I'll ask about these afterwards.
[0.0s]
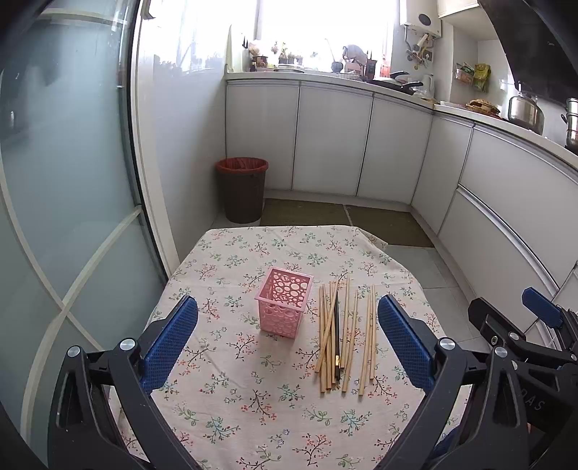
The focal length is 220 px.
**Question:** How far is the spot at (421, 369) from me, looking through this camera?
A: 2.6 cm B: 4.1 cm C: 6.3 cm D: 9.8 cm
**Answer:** C

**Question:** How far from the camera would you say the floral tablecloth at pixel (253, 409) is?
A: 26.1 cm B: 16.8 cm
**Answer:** A

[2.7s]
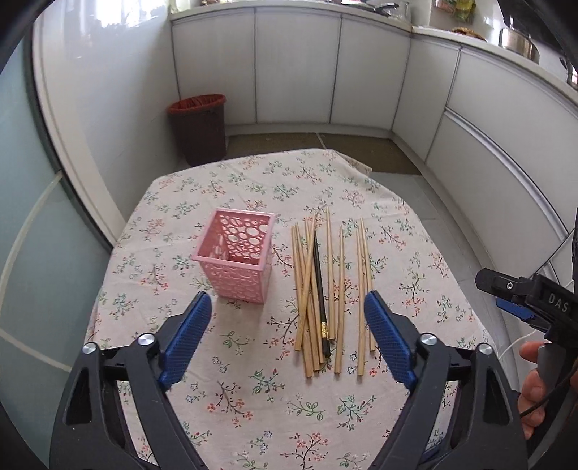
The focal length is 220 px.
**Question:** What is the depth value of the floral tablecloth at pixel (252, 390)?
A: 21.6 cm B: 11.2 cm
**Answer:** A

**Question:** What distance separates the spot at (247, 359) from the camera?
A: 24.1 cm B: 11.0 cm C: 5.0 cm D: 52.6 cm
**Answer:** A

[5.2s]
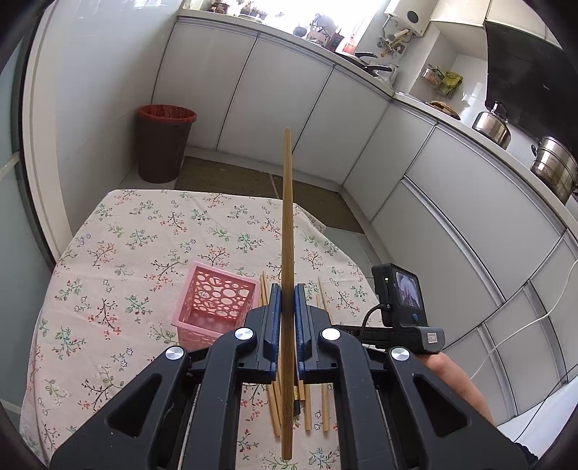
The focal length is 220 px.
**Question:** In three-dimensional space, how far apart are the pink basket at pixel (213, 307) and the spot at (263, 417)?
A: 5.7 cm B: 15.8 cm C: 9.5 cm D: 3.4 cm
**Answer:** B

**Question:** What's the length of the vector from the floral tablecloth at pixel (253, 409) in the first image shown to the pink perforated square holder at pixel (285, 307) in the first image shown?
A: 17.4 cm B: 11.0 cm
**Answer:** A

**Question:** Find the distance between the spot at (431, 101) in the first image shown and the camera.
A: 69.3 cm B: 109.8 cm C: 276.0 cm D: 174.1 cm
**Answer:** B

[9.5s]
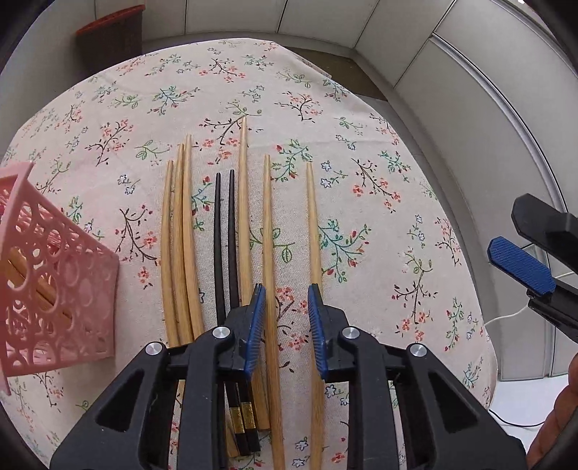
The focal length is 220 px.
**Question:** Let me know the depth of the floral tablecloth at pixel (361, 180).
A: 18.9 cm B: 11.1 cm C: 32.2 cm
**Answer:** A

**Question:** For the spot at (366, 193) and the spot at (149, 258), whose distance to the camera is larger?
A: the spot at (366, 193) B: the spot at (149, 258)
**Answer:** A

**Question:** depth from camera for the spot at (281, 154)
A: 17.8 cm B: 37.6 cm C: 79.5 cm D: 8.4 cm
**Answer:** A

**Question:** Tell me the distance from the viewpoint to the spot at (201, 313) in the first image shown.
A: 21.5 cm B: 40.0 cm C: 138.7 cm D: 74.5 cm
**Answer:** B

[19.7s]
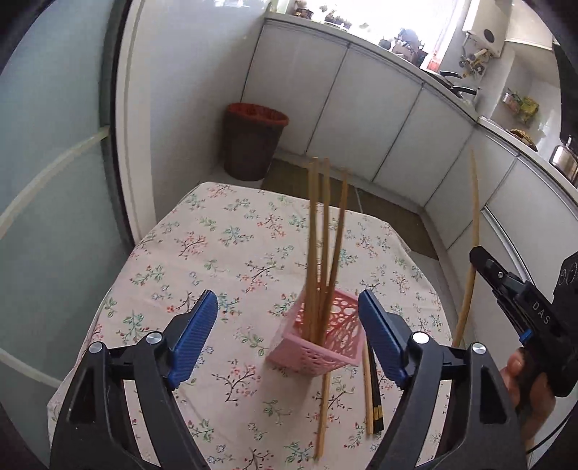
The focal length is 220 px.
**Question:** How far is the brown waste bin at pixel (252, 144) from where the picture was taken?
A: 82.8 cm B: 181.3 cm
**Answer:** A

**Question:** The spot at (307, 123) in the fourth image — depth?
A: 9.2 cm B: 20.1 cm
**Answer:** B

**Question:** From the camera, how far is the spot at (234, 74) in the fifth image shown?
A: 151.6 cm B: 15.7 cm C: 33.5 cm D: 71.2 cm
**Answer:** D

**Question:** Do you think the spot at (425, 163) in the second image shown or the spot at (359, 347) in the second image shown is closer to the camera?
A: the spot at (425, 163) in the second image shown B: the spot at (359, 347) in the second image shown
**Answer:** B

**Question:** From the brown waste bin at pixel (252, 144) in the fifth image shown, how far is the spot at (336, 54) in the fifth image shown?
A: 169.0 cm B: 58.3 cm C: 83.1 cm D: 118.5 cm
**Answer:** B

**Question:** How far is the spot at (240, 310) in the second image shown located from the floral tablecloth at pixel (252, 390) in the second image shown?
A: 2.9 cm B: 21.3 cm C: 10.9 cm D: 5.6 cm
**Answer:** C

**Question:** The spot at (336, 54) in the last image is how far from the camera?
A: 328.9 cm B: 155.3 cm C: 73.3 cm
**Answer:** C

